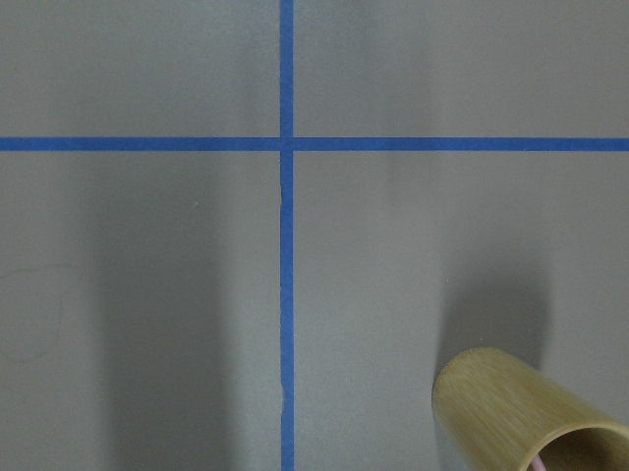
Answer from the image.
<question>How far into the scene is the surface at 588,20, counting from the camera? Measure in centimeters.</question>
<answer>33.7 cm</answer>
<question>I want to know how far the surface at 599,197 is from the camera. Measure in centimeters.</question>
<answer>34.4 cm</answer>
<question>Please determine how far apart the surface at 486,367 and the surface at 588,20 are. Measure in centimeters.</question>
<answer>26.7 cm</answer>
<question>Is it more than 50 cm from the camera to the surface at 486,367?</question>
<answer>Nope</answer>
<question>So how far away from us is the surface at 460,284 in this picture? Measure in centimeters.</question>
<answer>34.4 cm</answer>
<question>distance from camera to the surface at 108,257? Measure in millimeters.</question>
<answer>334 mm</answer>
